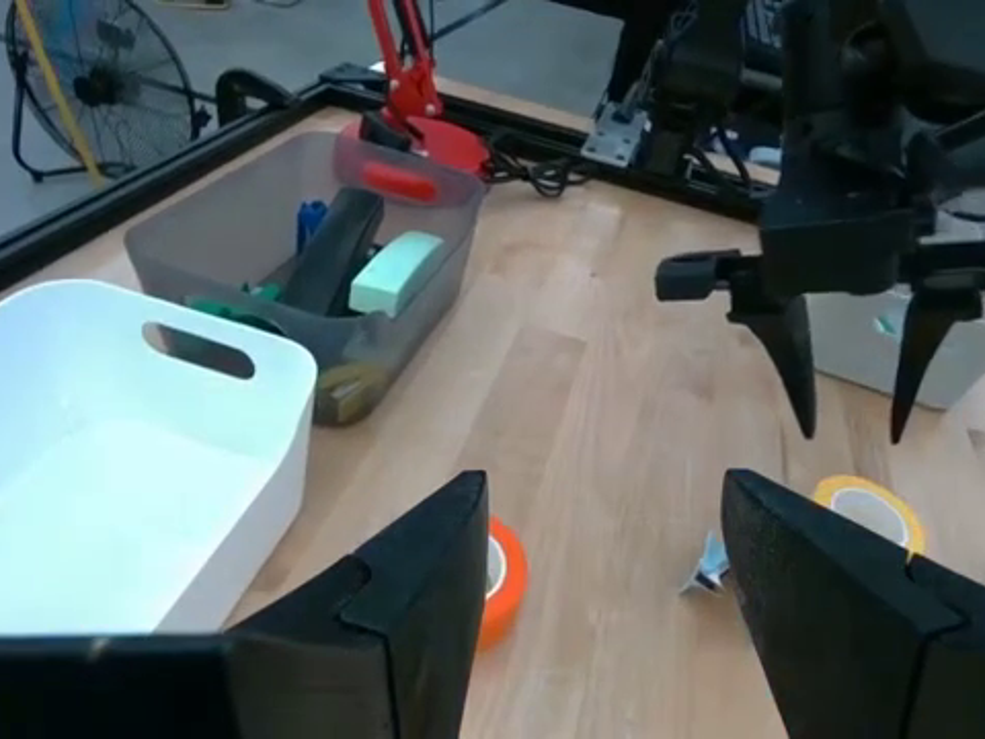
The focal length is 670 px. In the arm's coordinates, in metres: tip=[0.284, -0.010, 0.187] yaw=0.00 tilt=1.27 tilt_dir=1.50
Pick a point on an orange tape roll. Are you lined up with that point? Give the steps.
Orange tape roll: pixel (505, 561)
Going straight down, the gripper lands: below the image
Offset right in the image ≈ 0.009 m
Offset up in the image ≈ 0.110 m
Image right, in the arm's axes = (cos(yaw), sin(yaw)) = (cos(0.00), sin(0.00)) = (1.000, 0.000)
Image up, in the arm's axes = (-sin(yaw), cos(yaw)) = (0.000, 1.000)
Move = offset right × image right + offset up × image up = 0.009 × (1.000, 0.000) + 0.110 × (0.000, 1.000) = (0.009, 0.110) m
Target = tip + move = (0.284, -0.010) + (0.009, 0.110) = (0.293, 0.100) m
Distance to move = √(0.009² + 0.110²) = 0.110 m
Lined up (within 0.02 m)? 0.110 ≥ 0.02, so no
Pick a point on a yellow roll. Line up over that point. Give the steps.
Yellow roll: pixel (856, 499)
Going straight down, the gripper lands: below the image
Offset right in the image ≈ 0.204 m
Offset up in the image ≈ 0.177 m
Image right, in the arm's axes = (cos(yaw), sin(yaw)) = (cos(0.00), sin(0.00)) = (1.000, 0.000)
Image up, in the arm's axes = (-sin(yaw), cos(yaw)) = (0.000, 1.000)
Move = offset right × image right + offset up × image up = 0.204 × (1.000, 0.000) + 0.177 × (0.000, 1.000) = (0.204, 0.177) m
Target = tip + move = (0.284, -0.010) + (0.204, 0.177) = (0.488, 0.167) m
Distance to move = √(0.204² + 0.177²) = 0.270 m
Lined up already (within 0.02 m)? 0.270 ≥ 0.02, so no
